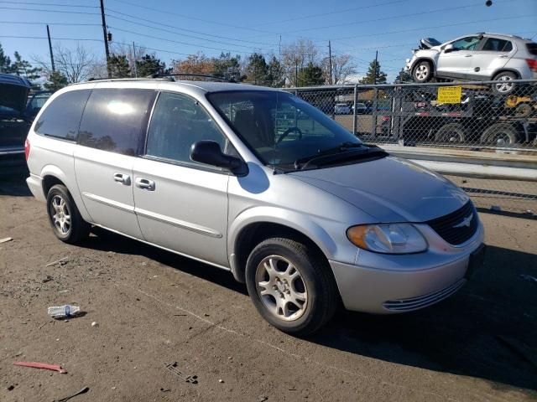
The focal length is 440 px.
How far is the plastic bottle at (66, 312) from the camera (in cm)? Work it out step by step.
Edge pixels: (47, 313), (80, 309)
Actual span ≈ 27.7 cm
Apparent span = √((80 − 47)² + (313 − 309)²) = 33 px
Distance from the camera = focal length × actual span ÷ apparent span = 440 × 27.7 ÷ 33 = 369.3 cm
